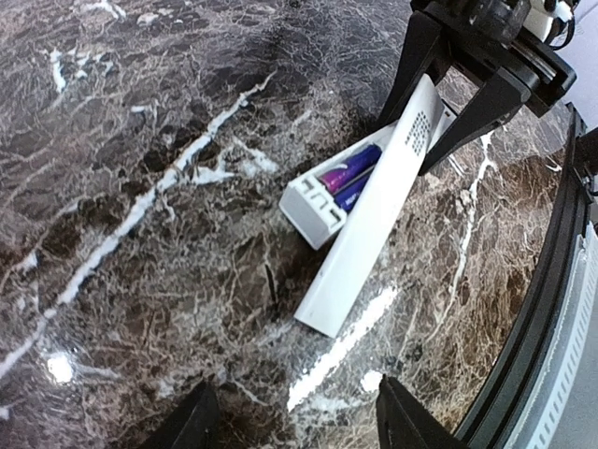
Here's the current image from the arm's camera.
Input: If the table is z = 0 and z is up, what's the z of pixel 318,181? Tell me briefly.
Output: Its height is 23 mm.
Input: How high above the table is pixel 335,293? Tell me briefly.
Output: It's 15 mm up.
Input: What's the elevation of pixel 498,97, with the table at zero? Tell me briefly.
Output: It's 80 mm up.
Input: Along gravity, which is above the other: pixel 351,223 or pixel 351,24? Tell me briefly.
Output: It's pixel 351,223.
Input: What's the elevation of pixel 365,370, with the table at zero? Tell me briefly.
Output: It's 0 mm up.
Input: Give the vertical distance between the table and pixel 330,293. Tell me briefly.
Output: Its height is 16 mm.
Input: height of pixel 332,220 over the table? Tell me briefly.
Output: It's 24 mm up.
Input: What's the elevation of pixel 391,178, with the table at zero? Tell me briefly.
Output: It's 30 mm up.
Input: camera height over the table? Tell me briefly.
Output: It's 140 mm up.
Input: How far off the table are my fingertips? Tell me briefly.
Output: I'd estimate 42 mm.
